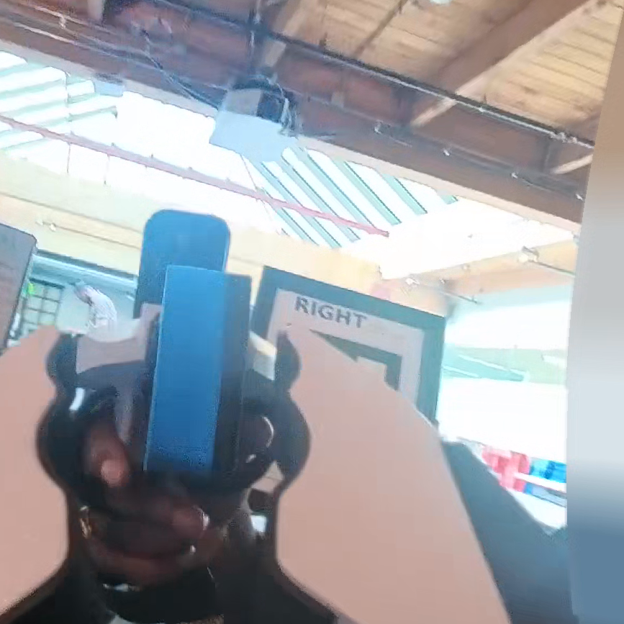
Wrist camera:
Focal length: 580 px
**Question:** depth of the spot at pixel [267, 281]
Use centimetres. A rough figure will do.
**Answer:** Approximately 75 cm.

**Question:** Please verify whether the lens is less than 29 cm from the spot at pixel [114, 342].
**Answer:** Yes.

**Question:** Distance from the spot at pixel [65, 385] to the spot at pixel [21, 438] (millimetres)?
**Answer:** Approximately 21 mm.

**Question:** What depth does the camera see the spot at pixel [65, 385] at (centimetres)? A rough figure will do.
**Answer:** Approximately 10 cm.

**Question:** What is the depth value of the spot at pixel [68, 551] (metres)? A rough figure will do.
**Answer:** Approximately 0.07 m.

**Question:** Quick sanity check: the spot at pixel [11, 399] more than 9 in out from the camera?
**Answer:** No.

